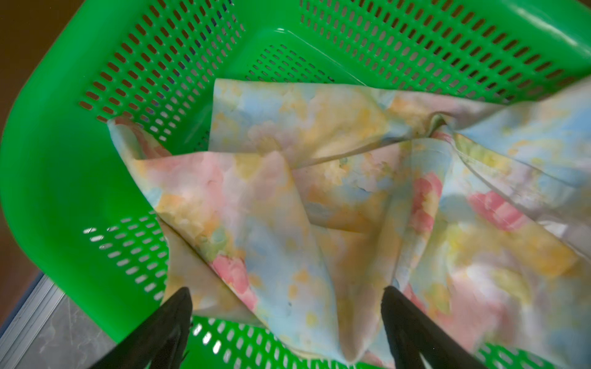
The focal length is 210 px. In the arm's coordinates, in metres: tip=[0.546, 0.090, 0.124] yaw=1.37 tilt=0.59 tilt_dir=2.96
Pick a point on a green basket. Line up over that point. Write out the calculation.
Green basket: pixel (64, 192)
Spot straight below the gripper: (289, 283)
Gap right in the image ~ -0.137 m
Gap up in the image ~ 0.048 m
Image right, in the arm's axes = (cos(yaw), sin(yaw)) = (cos(1.37), sin(1.37)) = (0.199, 0.980)
Image up, in the arm's axes = (-sin(yaw), cos(yaw)) = (-0.980, 0.199)
Move = gap right * image right + gap up * image up = -0.137 * (0.199, 0.980) + 0.048 * (-0.980, 0.199) = (-0.074, -0.125) m
Goal = tip + move = (0.546, 0.090) + (-0.074, -0.125) = (0.472, -0.035) m
Length of the move = sqrt((-0.074)**2 + (-0.125)**2) = 0.145 m
Lined up before moving (within 0.02 m)? 0.145 >= 0.02, so no
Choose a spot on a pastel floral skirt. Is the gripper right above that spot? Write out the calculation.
Pastel floral skirt: pixel (319, 192)
Spot straight below the gripper: (289, 283)
Gap right in the image ~ 0.026 m
Gap up in the image ~ 0.051 m
Image right, in the arm's axes = (cos(yaw), sin(yaw)) = (cos(1.37), sin(1.37)) = (0.199, 0.980)
Image up, in the arm's axes = (-sin(yaw), cos(yaw)) = (-0.980, 0.199)
Move = gap right * image right + gap up * image up = 0.026 * (0.199, 0.980) + 0.051 * (-0.980, 0.199) = (-0.045, 0.036) m
Goal = tip + move = (0.546, 0.090) + (-0.045, 0.036) = (0.501, 0.126) m
Length of the move = sqrt((-0.045)**2 + 0.036**2) = 0.058 m
Lined up (within 0.02 m)? 0.058 >= 0.02, so no
